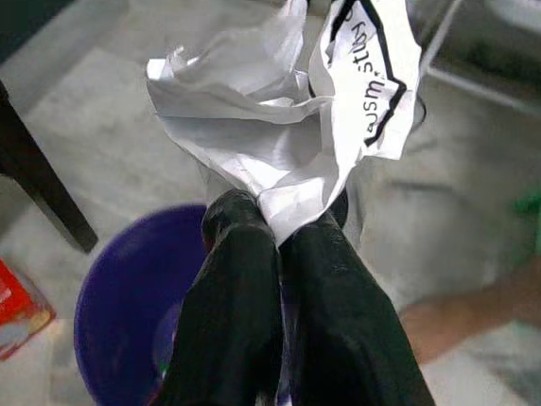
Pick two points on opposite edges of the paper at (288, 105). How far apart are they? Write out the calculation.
Real size ≈ 6.6 cm
Opposite edges: (199, 161), (410, 30)
Apparent size = √((410 - 199)² + (161 - 30)²) = 248 px
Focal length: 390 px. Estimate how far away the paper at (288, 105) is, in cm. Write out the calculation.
Depth = focal length × real size / apparent size = 390 × 6.6 / 248 = 10.4 cm
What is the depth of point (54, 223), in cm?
65.7
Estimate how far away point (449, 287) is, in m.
0.794
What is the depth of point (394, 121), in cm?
10.6
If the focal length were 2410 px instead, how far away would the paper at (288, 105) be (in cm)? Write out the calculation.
Depth = focal length × real size / apparent size = 2410 × 6.6 / 248 = 64.1 cm
